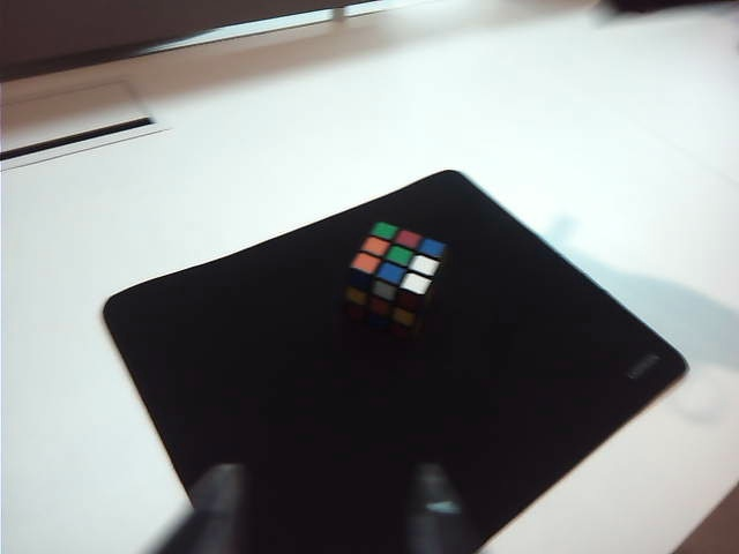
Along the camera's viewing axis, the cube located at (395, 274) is 37 cm out.
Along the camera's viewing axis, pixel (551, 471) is 35 cm out.
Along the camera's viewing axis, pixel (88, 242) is 43 cm out.
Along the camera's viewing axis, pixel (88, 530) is 30 cm out.
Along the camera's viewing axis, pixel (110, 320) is 38 cm out.
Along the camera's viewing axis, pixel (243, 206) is 48 cm out.
